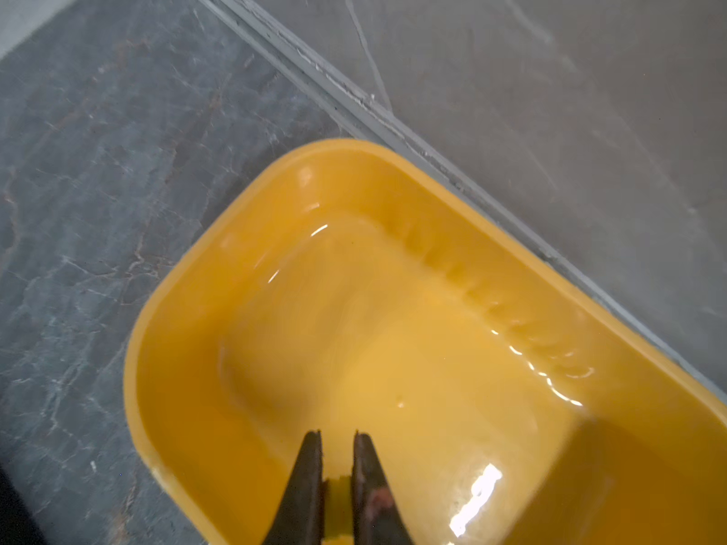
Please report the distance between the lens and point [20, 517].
The camera is 0.162 m from point [20, 517].

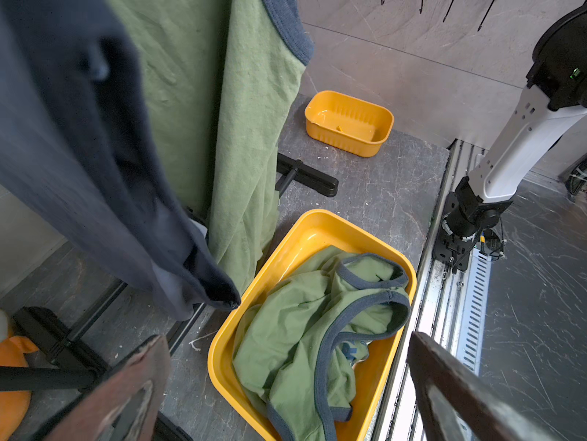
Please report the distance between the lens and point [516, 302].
The camera is 0.525 m from point [516, 302].

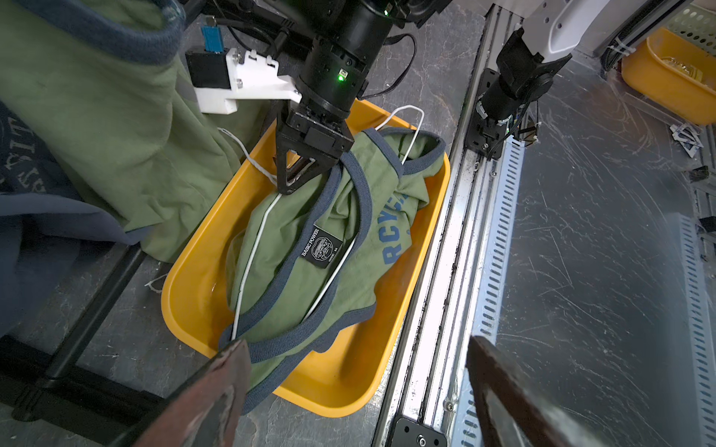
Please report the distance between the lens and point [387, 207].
The camera is 0.317 m from point [387, 207].

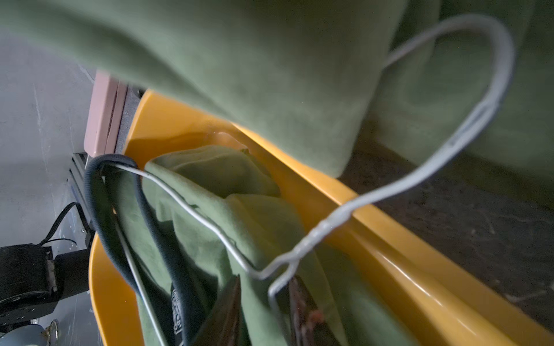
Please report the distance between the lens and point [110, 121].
The camera is 0.346 m from point [110, 121].

